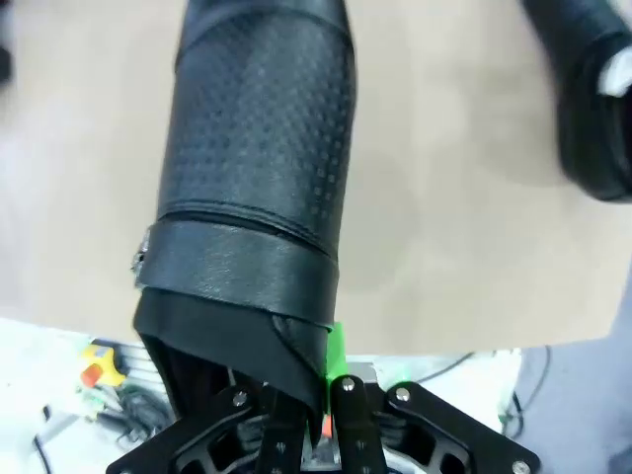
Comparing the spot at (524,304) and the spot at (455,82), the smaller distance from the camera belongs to the spot at (455,82).
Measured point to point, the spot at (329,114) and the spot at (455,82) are 21.1 centimeters apart.
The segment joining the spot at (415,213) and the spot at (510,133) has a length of 11.3 centimeters.
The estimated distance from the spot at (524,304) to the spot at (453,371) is 21.0 centimeters.
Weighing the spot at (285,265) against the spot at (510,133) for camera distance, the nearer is the spot at (285,265).
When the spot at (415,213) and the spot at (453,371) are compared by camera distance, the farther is the spot at (453,371).
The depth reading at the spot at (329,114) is 11.0 centimeters.
